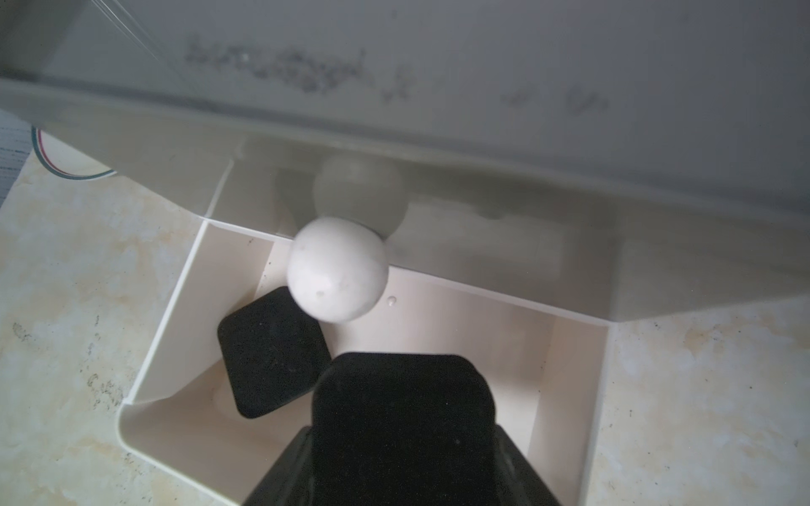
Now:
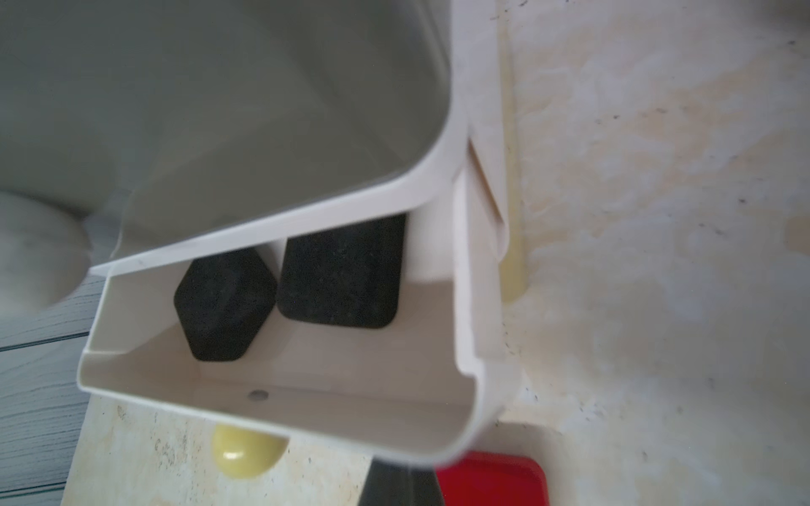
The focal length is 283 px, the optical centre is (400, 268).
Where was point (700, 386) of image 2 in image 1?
[622, 412]
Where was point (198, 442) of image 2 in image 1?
hidden
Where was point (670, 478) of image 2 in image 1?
[595, 462]
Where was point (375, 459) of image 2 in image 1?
moved
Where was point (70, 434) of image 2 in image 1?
out of view
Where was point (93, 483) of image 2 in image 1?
out of view
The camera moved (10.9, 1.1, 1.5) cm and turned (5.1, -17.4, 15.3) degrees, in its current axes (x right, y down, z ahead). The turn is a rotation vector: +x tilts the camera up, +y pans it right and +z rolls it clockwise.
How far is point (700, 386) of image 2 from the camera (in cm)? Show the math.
Same point in image 1: (622, 412)
Lens distortion: small, but non-square pixels can throw off triangulation
Depth: about 12.8 cm
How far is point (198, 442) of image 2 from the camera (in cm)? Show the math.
Same point in image 1: hidden, so can't triangulate
Depth: about 29.5 cm
